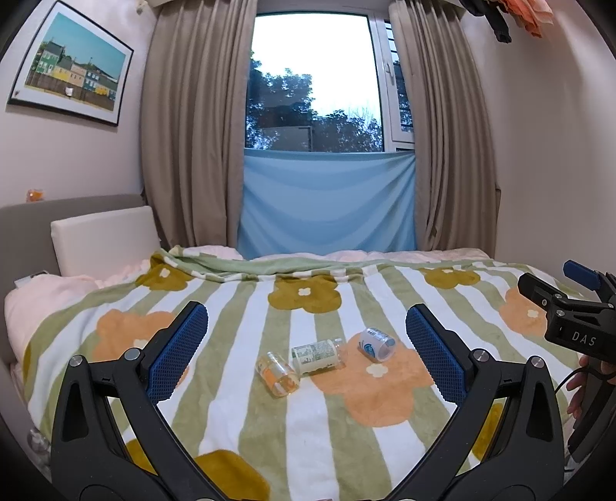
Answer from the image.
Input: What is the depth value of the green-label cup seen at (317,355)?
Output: ~42.2 cm
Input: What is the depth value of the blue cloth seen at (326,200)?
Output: ~126.7 cm
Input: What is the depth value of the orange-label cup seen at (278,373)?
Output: ~36.8 cm
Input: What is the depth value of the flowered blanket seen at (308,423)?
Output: ~29.5 cm
